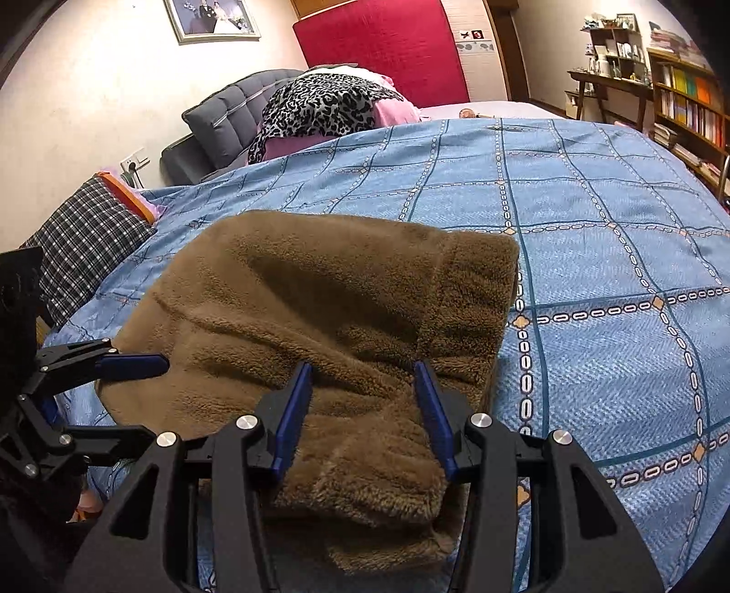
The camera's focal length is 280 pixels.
> what's the real distance the point at (146, 178) to the point at (603, 271)
about 171.3 cm
> Please report the distance between the lens and the point at (146, 178).
about 104.7 cm
> What distance is the point at (370, 296) from the camera at?
about 14.6 cm
> What depth does the camera see the point at (174, 180) at?
about 120.1 cm
> In this image, is the point at (220, 137) over 200 cm away from the camera?
no
> how far away is the point at (328, 190) from the camera in this shot
about 51.0 cm
> The point at (299, 114) is less than 73 cm from camera, true?
no
